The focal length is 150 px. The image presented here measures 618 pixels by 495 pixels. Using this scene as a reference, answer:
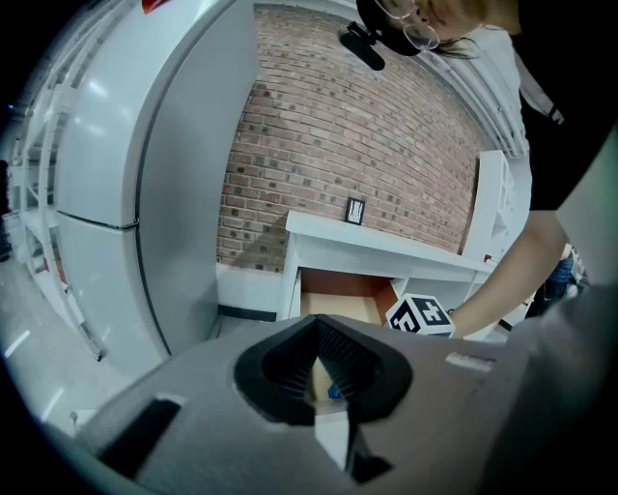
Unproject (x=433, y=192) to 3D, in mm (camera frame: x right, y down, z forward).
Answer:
(961, -404, 913)

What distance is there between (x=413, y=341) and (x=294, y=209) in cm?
78.4

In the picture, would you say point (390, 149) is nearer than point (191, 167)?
No

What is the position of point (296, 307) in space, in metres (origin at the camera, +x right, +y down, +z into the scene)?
(-0.028, 0.128, 0.277)

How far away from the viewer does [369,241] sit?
0.250 meters

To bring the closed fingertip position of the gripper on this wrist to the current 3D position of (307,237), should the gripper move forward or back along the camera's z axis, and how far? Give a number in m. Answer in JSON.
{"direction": "forward", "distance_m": 0.165}

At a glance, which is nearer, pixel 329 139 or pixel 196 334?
pixel 196 334

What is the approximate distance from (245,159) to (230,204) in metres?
0.257

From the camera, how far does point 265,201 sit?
2.454 feet

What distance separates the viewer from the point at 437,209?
37.89 inches

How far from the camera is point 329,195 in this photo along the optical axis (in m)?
0.801

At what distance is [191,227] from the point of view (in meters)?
0.440

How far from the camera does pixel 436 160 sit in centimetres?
84.6

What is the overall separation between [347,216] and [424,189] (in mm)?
690

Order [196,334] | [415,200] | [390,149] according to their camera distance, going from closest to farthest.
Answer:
1. [196,334]
2. [390,149]
3. [415,200]

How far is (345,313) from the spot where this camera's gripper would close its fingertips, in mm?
334

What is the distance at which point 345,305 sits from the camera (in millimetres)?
415

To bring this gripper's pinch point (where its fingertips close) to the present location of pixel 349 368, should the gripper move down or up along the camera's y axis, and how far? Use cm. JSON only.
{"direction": "down", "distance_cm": 1.9}

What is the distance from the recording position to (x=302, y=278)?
38.3 cm

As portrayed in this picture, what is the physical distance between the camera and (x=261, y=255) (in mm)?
824

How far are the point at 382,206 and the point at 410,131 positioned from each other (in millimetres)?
612

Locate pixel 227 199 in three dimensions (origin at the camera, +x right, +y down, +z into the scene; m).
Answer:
(-0.451, -0.241, 0.707)

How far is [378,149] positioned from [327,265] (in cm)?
87.1

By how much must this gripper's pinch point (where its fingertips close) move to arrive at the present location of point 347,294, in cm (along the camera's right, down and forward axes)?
(10.6, 10.5, 32.6)

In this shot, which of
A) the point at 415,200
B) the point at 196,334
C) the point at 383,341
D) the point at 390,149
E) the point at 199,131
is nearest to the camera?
the point at 383,341

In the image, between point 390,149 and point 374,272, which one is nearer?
point 374,272

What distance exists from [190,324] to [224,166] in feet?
2.391
